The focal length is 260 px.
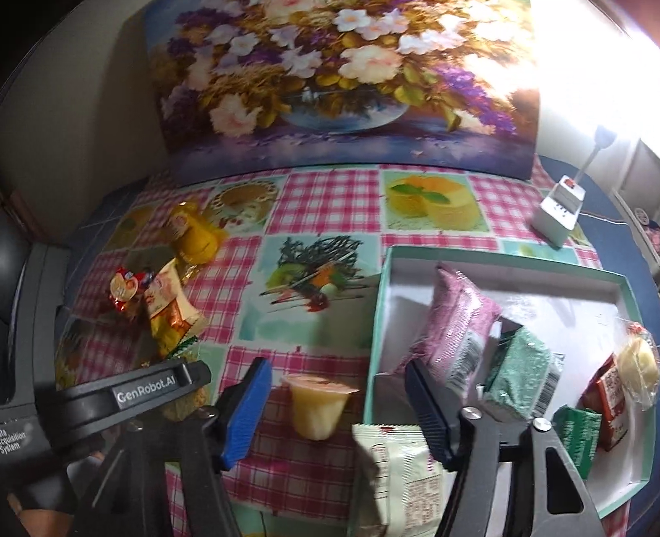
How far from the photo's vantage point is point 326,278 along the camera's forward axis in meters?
0.230

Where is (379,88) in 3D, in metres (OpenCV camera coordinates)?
(0.061, -0.235, 0.270)

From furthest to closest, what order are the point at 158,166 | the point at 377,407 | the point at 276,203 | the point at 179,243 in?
the point at 158,166
the point at 276,203
the point at 179,243
the point at 377,407

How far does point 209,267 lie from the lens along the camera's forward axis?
0.263 metres

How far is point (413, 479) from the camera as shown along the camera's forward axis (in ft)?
0.324

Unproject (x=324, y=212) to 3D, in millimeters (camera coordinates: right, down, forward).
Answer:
(-6, -63, 284)

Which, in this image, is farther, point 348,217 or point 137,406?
point 348,217

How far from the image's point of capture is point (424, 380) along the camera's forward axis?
3.53 inches

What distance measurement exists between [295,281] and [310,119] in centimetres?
23.1

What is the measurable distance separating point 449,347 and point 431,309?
0.032m

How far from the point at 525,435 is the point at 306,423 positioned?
119mm

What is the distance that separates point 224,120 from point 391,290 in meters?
0.343

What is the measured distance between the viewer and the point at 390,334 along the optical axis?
0.609 feet

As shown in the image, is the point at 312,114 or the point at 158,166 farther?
the point at 158,166

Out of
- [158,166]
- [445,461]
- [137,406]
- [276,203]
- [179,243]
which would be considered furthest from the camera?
[158,166]

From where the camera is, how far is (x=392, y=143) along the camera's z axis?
31.4cm

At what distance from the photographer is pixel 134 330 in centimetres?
22.6

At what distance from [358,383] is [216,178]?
1.264 ft

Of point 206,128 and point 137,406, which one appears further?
point 206,128

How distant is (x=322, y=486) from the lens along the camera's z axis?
12.5 centimetres

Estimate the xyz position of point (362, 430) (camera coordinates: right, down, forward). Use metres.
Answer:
(0.018, 0.088, 0.121)

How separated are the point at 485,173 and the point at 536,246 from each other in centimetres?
14.4

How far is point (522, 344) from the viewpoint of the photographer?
13.4cm
